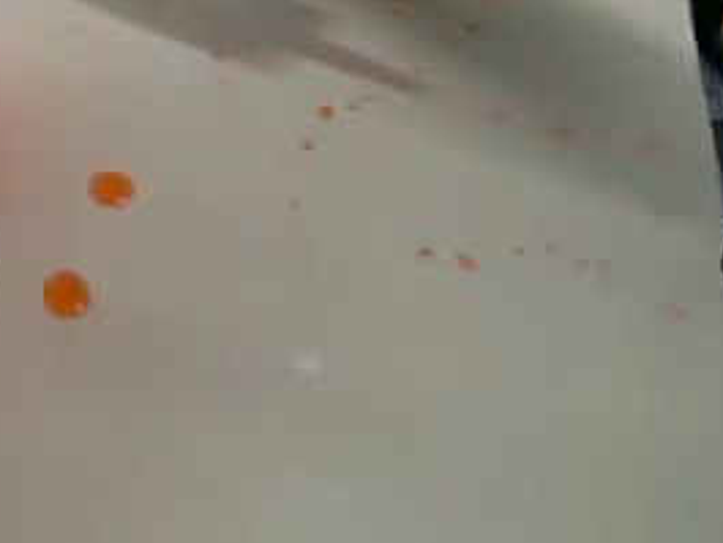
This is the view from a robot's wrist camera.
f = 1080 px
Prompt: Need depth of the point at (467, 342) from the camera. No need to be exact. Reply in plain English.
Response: The distance between the lens and the point at (467, 342) is 0.24 m.

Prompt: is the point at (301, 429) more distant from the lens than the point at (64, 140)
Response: no

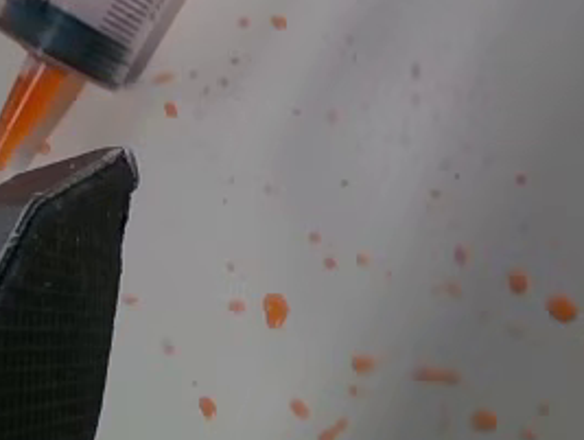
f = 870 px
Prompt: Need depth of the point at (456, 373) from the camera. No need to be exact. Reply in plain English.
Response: The distance between the lens and the point at (456, 373) is 0.18 m.

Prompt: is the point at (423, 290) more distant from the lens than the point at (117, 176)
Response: yes

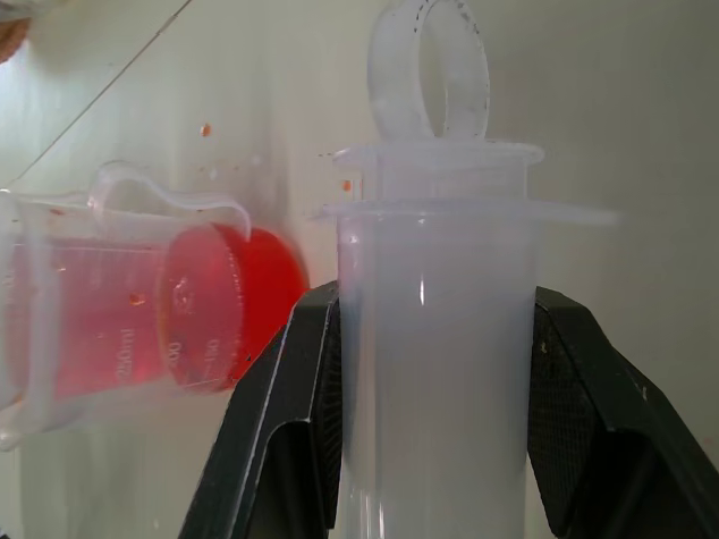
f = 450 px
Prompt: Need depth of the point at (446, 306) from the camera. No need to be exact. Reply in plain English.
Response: The distance between the lens and the point at (446, 306) is 0.07 m.

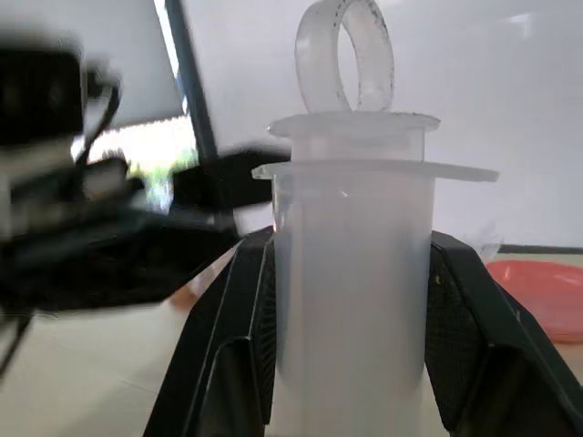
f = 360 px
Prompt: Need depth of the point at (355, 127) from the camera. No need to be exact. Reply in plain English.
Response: The distance between the lens and the point at (355, 127) is 0.07 m.

